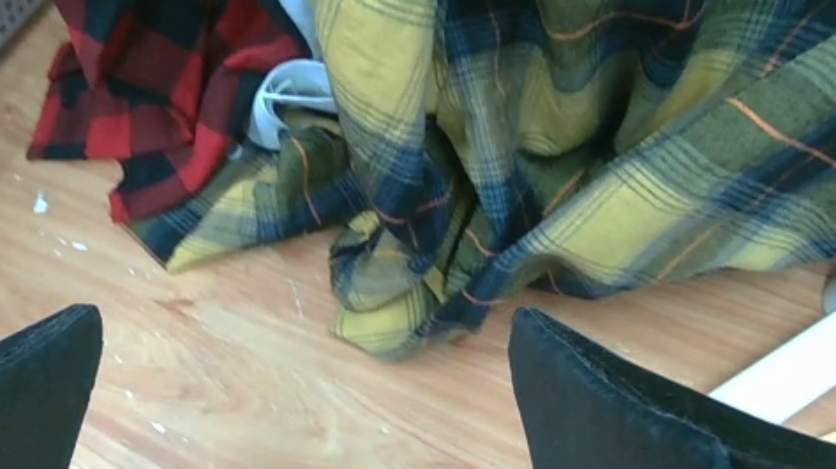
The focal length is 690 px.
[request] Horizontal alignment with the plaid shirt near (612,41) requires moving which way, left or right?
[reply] Right
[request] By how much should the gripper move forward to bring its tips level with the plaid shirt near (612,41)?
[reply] 15.0 centimetres
